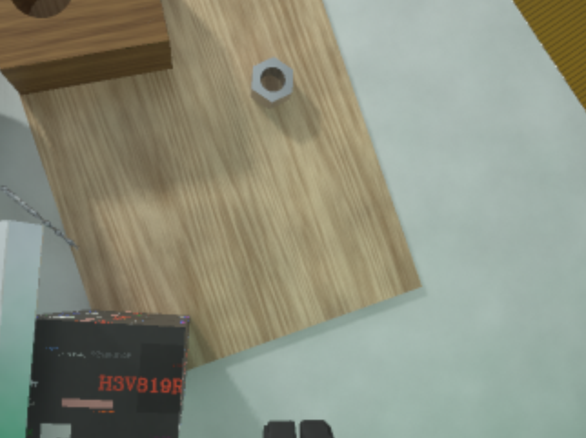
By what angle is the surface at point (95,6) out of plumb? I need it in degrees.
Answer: 90 degrees.
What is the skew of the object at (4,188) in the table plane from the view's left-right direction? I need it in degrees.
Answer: 38 degrees.
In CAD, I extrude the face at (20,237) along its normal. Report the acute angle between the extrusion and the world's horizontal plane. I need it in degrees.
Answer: 48 degrees.
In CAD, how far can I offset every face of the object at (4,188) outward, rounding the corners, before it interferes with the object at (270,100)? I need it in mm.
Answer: 146 mm.
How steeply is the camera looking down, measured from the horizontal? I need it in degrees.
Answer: 77 degrees.
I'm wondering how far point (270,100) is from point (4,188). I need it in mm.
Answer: 173 mm.
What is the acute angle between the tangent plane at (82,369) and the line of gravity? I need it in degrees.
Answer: 90 degrees.
